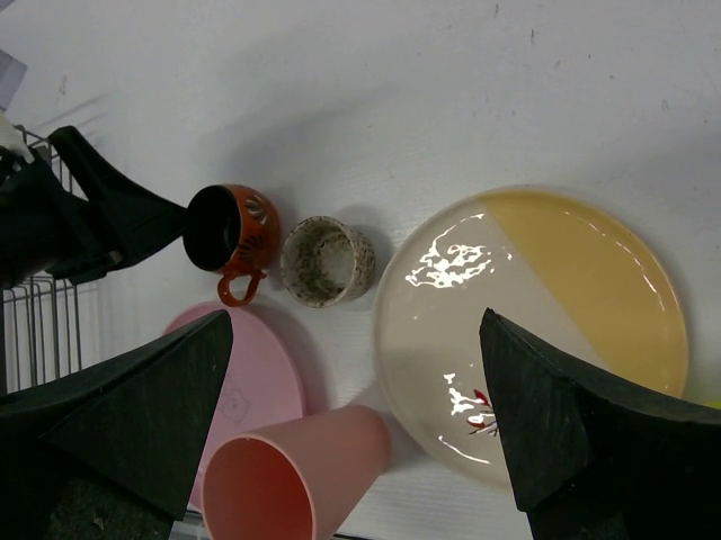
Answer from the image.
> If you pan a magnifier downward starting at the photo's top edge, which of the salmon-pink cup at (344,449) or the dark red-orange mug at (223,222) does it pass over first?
the dark red-orange mug
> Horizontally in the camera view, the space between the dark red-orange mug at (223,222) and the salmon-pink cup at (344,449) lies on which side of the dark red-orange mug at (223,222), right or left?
right
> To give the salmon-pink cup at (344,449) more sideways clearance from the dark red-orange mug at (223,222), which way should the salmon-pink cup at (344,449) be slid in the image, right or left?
right
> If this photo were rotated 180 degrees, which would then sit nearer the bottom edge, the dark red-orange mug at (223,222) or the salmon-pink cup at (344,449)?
the dark red-orange mug
